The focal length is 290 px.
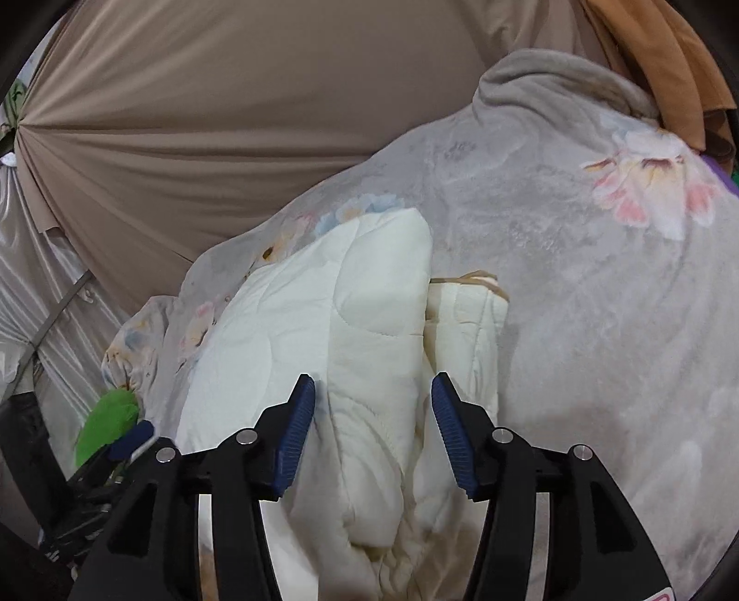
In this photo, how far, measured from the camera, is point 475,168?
0.372 m

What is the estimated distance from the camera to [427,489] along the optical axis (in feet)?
0.348

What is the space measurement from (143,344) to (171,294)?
219 mm

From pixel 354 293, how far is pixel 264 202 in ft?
2.030

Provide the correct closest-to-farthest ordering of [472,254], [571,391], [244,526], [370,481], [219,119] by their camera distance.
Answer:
[244,526] < [370,481] < [571,391] < [472,254] < [219,119]

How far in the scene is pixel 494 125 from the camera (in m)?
0.383

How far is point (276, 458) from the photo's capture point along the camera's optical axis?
6.8 cm

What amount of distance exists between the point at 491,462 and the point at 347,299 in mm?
106

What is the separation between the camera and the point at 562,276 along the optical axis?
8.12 inches

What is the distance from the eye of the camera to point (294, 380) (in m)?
0.134

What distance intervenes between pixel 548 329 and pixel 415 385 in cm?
13.2

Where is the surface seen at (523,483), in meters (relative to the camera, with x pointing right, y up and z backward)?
(0.037, -0.044, -0.052)

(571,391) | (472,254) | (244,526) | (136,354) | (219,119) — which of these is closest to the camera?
(244,526)

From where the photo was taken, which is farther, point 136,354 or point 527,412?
point 136,354

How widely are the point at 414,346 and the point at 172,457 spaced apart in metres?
0.109

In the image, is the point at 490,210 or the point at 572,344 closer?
the point at 572,344

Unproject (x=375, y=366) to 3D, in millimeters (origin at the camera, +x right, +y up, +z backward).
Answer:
(3, -30, -127)

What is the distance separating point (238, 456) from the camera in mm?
63

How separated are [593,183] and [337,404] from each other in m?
0.360

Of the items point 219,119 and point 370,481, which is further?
point 219,119

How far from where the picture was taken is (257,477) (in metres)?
0.060

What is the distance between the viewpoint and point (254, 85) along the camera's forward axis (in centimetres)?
41.9

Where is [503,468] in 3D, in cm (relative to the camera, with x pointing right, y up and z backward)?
(3.5, -4.3, -5.9)
